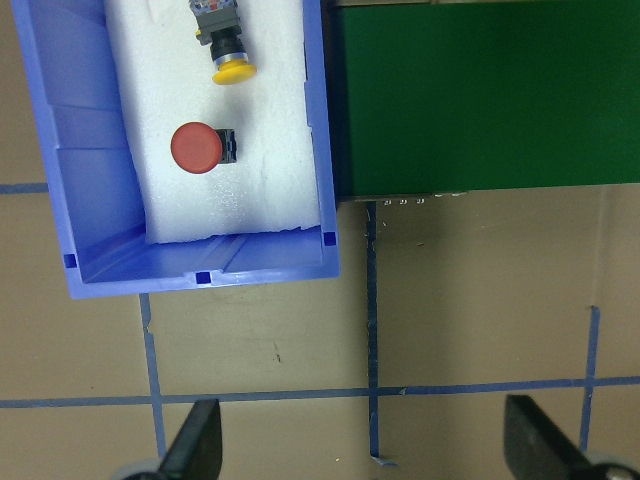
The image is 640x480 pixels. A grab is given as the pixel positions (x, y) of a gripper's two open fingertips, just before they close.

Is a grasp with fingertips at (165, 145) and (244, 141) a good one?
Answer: Yes

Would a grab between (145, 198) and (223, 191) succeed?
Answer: No

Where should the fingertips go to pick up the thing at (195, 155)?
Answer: [[205, 111], [205, 185]]

